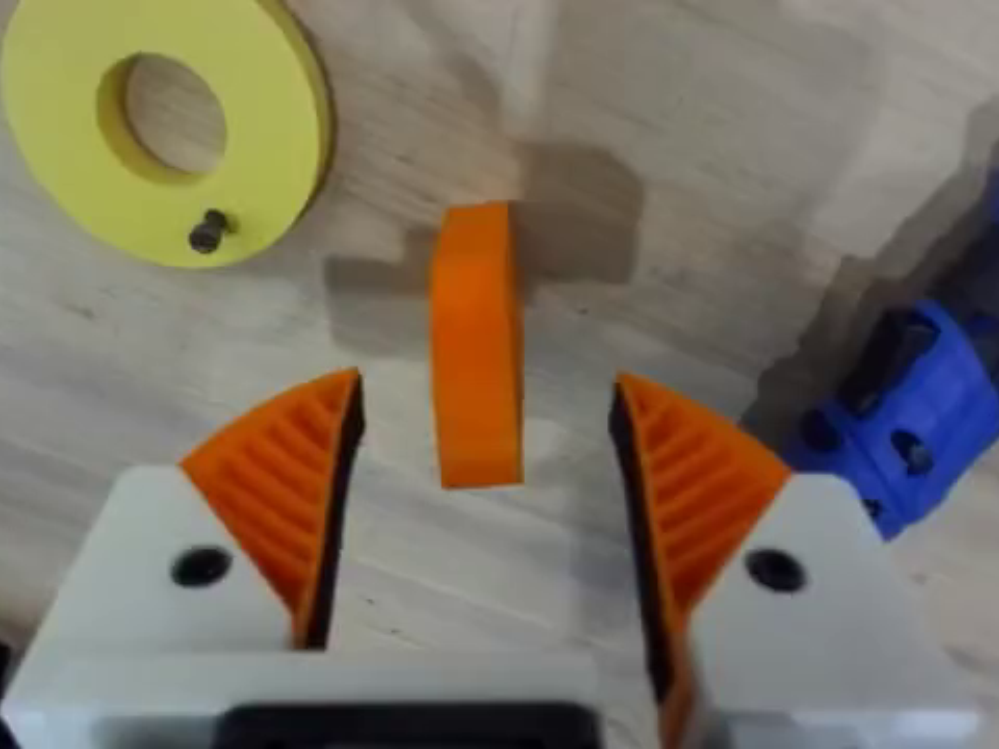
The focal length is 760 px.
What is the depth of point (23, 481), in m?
0.307
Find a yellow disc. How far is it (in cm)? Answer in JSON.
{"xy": [75, 40], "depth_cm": 20.4}
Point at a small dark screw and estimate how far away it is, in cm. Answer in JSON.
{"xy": [215, 227], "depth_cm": 21.8}
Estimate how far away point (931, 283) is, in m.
0.224
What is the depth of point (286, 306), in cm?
26.0
